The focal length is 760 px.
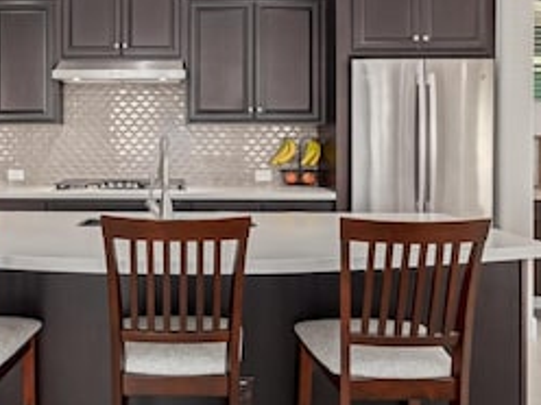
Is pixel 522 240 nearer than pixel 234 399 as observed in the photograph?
No

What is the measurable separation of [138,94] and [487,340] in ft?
11.5

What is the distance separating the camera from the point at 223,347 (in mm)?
2397

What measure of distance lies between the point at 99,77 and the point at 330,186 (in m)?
1.81

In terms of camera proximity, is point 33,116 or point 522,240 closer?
point 522,240

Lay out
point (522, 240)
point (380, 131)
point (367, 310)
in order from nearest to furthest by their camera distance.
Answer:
point (367, 310) < point (522, 240) < point (380, 131)

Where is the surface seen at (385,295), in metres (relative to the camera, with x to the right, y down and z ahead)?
(0.32, 0.26, 2.32)

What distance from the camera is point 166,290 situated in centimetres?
214

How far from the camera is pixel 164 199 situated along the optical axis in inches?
123

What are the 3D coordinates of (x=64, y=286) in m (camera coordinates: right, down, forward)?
(-0.75, 0.31, 2.72)

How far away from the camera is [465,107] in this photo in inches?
202

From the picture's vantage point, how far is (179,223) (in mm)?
2108

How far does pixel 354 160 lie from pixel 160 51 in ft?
5.12

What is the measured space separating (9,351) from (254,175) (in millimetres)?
3669

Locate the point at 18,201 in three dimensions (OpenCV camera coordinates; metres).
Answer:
(-1.71, 0.00, 4.97)

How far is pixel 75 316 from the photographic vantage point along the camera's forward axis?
2.73 m

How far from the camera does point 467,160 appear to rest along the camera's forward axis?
514cm

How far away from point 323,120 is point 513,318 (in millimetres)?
2855

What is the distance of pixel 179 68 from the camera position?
5339 millimetres

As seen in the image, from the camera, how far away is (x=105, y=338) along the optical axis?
2.74 metres

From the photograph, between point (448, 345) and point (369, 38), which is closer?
point (448, 345)

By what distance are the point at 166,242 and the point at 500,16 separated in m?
3.84

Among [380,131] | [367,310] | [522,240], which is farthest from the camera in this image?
[380,131]
